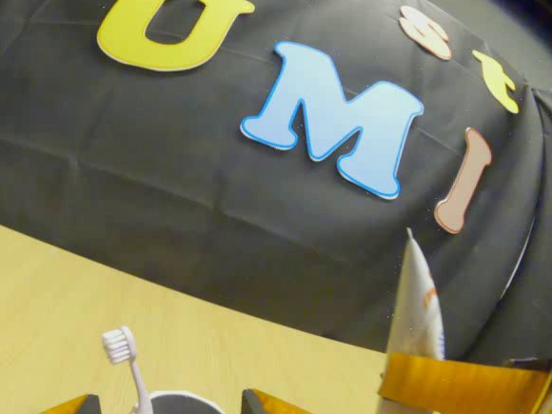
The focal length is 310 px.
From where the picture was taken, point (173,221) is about 558 millimetres away.
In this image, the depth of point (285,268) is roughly 629 millimetres.
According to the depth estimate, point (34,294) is 304 millimetres from the camera.
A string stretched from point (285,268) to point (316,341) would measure 210 millimetres.
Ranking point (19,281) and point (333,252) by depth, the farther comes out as point (333,252).
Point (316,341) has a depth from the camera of 636 millimetres.
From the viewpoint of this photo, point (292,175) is 603 millimetres away.
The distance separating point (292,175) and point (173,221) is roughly 254 millimetres.
